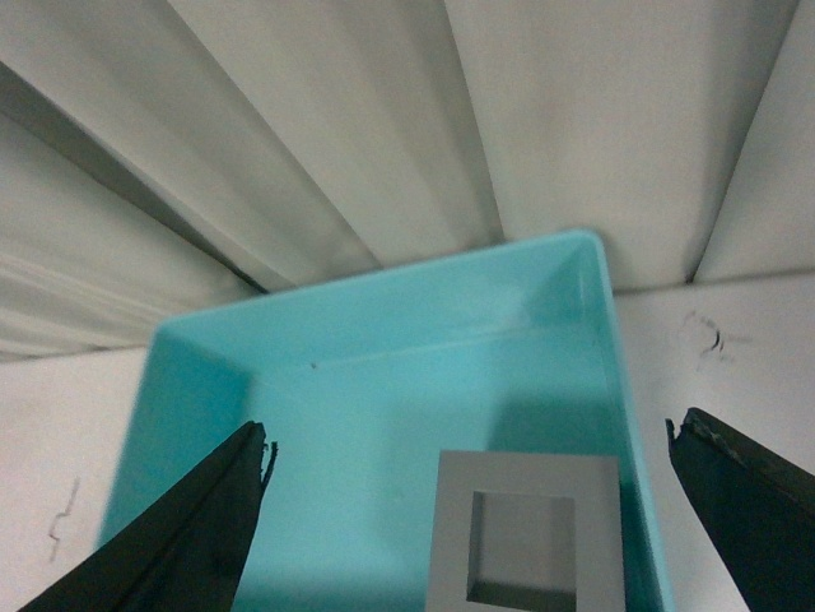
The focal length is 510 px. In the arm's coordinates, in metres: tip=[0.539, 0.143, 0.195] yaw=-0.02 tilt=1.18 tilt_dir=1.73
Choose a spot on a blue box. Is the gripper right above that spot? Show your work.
Blue box: at (485, 349)
Going straight down, the gripper lands at: (570, 565)
Gap right in the picture ≈ -0.043 m
Gap up in the picture ≈ 0.156 m
Picture right, in the arm's axes = (cos(yaw), sin(yaw)) = (cos(-0.02), sin(-0.02)) = (1.000, -0.020)
Picture up, in the arm's axes = (-sin(yaw), cos(yaw)) = (0.020, 1.000)
Move = gap right * picture right + gap up * picture up = -0.043 * (1.000, -0.020) + 0.156 * (0.020, 1.000) = (-0.040, 0.157) m
New position = tip + move = (0.539, 0.143) + (-0.040, 0.157) = (0.499, 0.300) m
Distance to move = sqrt((-0.040)^2 + 0.157^2) = 0.162 m
Lined up (within 0.02 m)? 0.162 >= 0.02, so no
